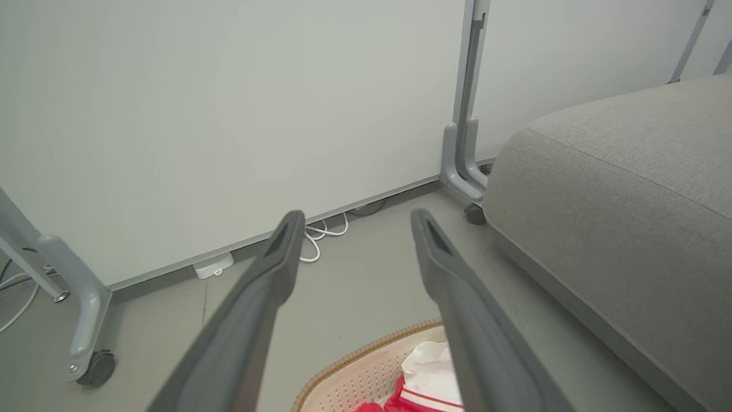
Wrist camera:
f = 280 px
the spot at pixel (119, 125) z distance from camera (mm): 478
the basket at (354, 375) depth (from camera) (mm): 401
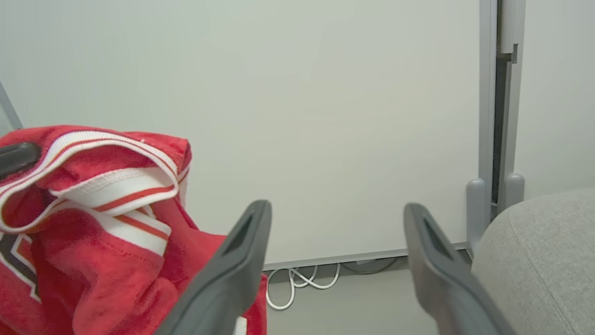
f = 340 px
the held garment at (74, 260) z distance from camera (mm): 163
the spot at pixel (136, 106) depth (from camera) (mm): 741
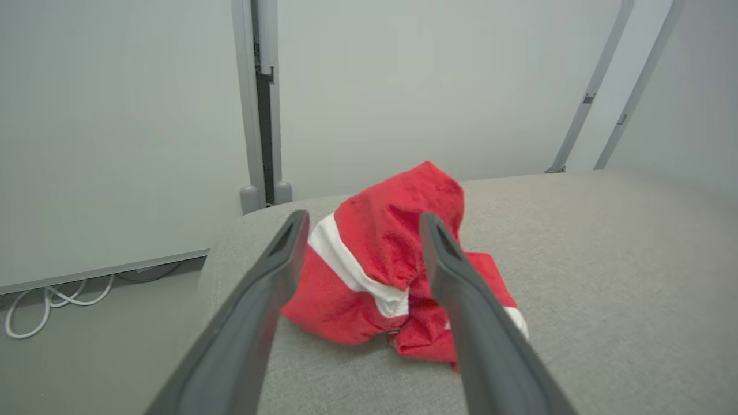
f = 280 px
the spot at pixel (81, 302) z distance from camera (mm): 609
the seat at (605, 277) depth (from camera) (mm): 299
